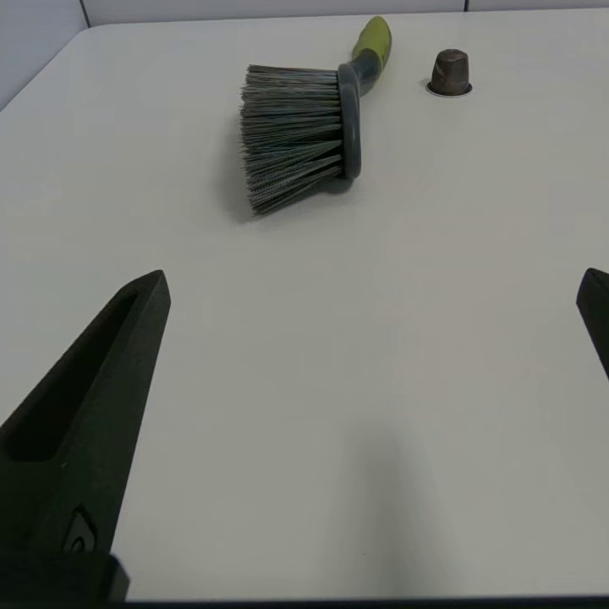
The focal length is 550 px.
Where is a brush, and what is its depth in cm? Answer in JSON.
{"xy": [306, 118], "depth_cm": 32.1}
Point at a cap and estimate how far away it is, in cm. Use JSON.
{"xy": [449, 73], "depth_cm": 41.8}
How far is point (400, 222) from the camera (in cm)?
31.1
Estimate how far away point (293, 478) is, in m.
0.198
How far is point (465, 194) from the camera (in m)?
0.329
